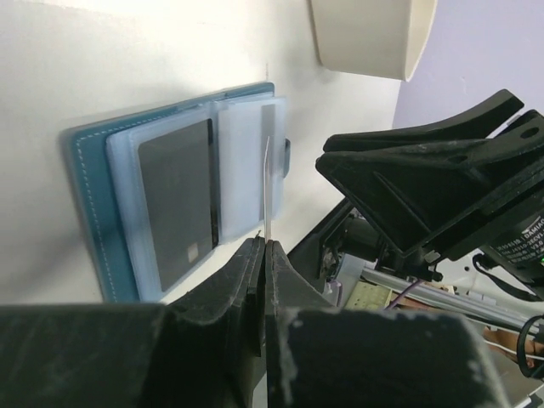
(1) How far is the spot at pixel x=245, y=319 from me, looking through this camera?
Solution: Around 7.3 centimeters
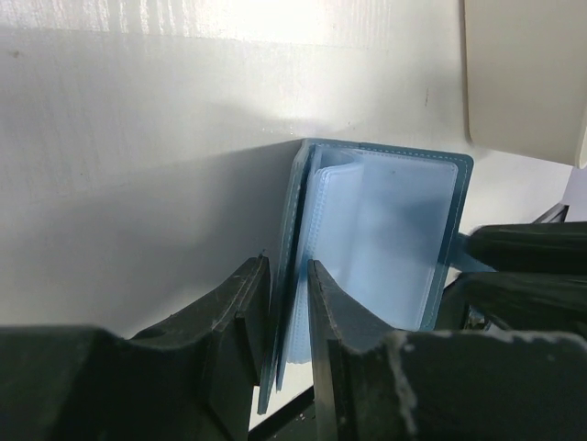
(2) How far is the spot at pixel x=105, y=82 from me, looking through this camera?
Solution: Around 11.2 centimeters
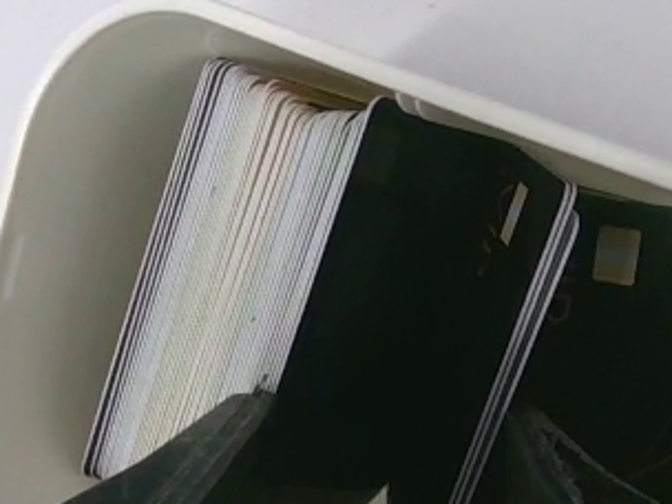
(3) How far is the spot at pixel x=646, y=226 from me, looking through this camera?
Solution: Around 15.6 centimeters
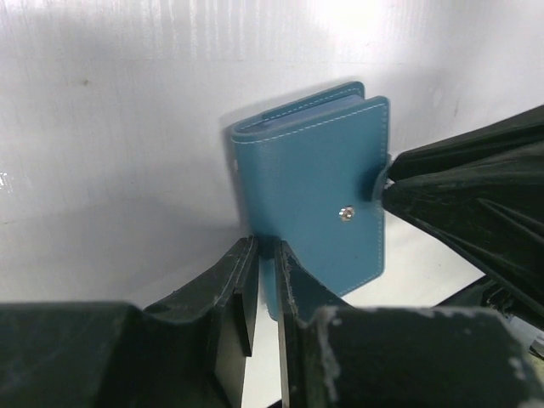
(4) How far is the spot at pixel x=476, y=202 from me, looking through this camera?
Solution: Around 12.6 centimeters
